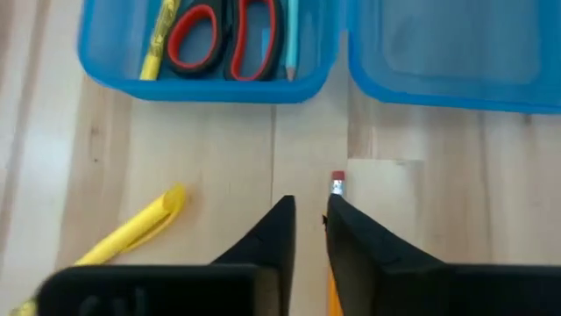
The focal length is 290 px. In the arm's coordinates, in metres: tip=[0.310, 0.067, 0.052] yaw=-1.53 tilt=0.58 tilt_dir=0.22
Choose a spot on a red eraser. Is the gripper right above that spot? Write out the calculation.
Red eraser: at (337, 175)
Where the gripper would land: (313, 212)
Offset right in the picture ≈ 0.015 m
Offset up in the picture ≈ 0.021 m
Picture right, in the arm's axes = (cos(yaw), sin(yaw)) = (cos(-1.53), sin(-1.53)) = (0.041, -0.999)
Picture up, in the arm's axes = (-sin(yaw), cos(yaw)) = (0.999, 0.041)
Move = offset right × picture right + offset up × picture up = 0.015 × (0.041, -0.999) + 0.021 × (0.999, 0.041) = (0.022, -0.014) m
New position = tip + move = (0.310, 0.067) + (0.022, -0.014) = (0.332, 0.053) m
Distance to move = √(0.022² + (-0.014)²) = 0.026 m
Lined up (within 0.02 m)? 0.026 ≥ 0.02, so no
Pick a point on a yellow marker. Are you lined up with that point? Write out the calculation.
Yellow marker: at (162, 29)
Where the gripper would land: (313, 212)
Offset right in the picture ≈ -0.092 m
Offset up in the picture ≈ 0.113 m
Picture right, in the arm's axes = (cos(yaw), sin(yaw)) = (cos(-1.53), sin(-1.53)) = (0.041, -0.999)
Picture up, in the arm's axes = (-sin(yaw), cos(yaw)) = (0.999, 0.041)
Move = offset right × picture right + offset up × picture up = -0.092 × (0.041, -0.999) + 0.113 × (0.999, 0.041) = (0.109, 0.097) m
New position = tip + move = (0.310, 0.067) + (0.109, 0.097) = (0.419, 0.164) m
Distance to move = √(0.109² + 0.097²) = 0.146 m
Lined up (within 0.02 m)? 0.146 ≥ 0.02, so no
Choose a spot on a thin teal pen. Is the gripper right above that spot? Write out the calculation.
Thin teal pen: at (294, 36)
Where the gripper would land: (313, 212)
Offset right in the picture ≈ -0.009 m
Offset up in the picture ≈ 0.105 m
Picture right, in the arm's axes = (cos(yaw), sin(yaw)) = (cos(-1.53), sin(-1.53)) = (0.041, -0.999)
Picture up, in the arm's axes = (-sin(yaw), cos(yaw)) = (0.999, 0.041)
Move = offset right × picture right + offset up × picture up = -0.009 × (0.041, -0.999) + 0.105 × (0.999, 0.041) = (0.105, 0.013) m
New position = tip + move = (0.310, 0.067) + (0.105, 0.013) = (0.415, 0.080) m
Distance to move = √(0.105² + 0.013²) = 0.106 m
Lined up (within 0.02 m)? 0.106 ≥ 0.02, so no
